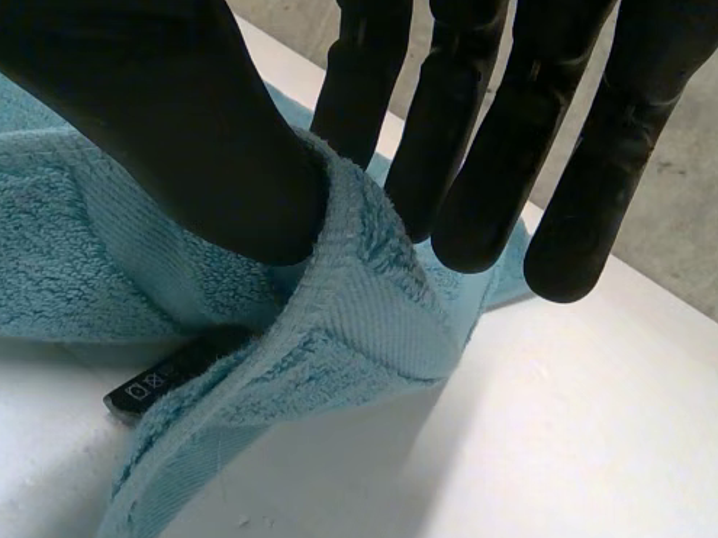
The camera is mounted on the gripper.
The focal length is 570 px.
| point x=646, y=173 distance from lens (millimetres) | 594 |
| point x=643, y=408 distance from lens (millimetres) | 353 |
| point x=704, y=186 distance from lens (millimetres) | 576 |
| point x=638, y=361 distance from lens (millimetres) | 413 |
